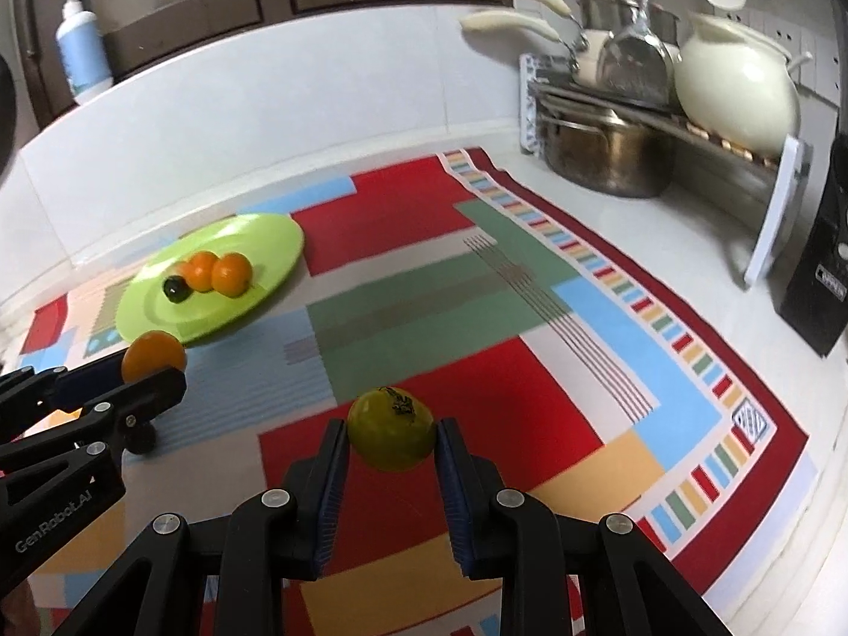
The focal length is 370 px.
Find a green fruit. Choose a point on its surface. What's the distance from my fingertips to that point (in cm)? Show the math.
Where the fingertips would meet: at (394, 430), depth: about 12.9 cm
Green fruit: at (391, 429), depth: about 10.9 cm
Ahead = object depth - fingertip depth = 10.9 - 12.9 = -2.0 cm
Right of the fingertips: about -0.1 cm
Down from the fingertips: about -0.6 cm
Straight-line distance = sqrt(ahead^2 + right^2 + down^2) = sqrt((-2.0)^2 + (-0.1)^2 + (-0.6)^2) = 2.1 cm
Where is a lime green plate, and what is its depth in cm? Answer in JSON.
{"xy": [270, 239], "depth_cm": 37.4}
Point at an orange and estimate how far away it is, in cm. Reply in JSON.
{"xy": [157, 350], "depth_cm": 14.5}
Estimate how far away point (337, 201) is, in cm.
43.6
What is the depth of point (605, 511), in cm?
15.4
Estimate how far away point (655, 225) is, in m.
0.343
